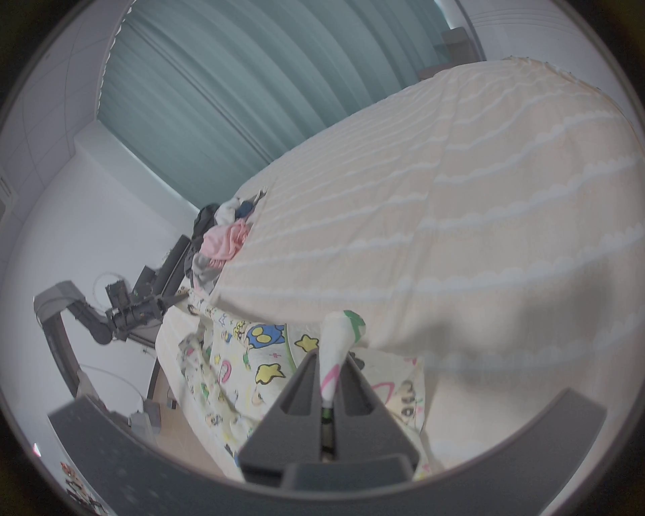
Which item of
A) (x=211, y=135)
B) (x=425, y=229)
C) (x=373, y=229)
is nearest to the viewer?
(x=425, y=229)

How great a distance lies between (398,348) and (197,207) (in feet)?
9.70

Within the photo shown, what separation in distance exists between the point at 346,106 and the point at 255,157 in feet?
3.13

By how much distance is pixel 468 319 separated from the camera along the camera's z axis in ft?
0.41

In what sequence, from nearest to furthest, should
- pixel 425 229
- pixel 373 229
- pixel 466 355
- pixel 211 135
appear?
pixel 466 355 < pixel 425 229 < pixel 373 229 < pixel 211 135

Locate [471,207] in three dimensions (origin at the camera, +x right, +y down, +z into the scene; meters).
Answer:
(0.181, -0.062, 0.167)

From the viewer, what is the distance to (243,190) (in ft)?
3.98

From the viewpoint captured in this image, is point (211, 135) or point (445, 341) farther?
point (211, 135)

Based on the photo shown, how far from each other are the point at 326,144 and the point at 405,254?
71.3cm

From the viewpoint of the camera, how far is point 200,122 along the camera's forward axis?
1.15m

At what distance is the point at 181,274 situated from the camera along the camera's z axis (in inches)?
78.62

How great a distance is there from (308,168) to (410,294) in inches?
23.44

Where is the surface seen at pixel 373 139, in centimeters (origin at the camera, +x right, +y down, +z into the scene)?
(15.1, -35.3, 44.2)

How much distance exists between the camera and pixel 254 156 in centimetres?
145.6

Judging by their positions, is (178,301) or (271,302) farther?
(178,301)

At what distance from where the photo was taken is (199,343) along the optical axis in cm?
37.0

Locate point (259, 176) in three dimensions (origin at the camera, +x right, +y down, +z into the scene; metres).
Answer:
(-0.454, -0.593, 1.146)

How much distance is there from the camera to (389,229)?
0.781ft

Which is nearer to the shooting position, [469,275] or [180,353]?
[469,275]

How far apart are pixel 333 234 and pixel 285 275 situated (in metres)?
0.12

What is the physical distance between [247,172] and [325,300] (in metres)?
1.87

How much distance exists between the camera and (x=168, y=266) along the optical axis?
188.1 cm

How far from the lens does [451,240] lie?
0.17 m
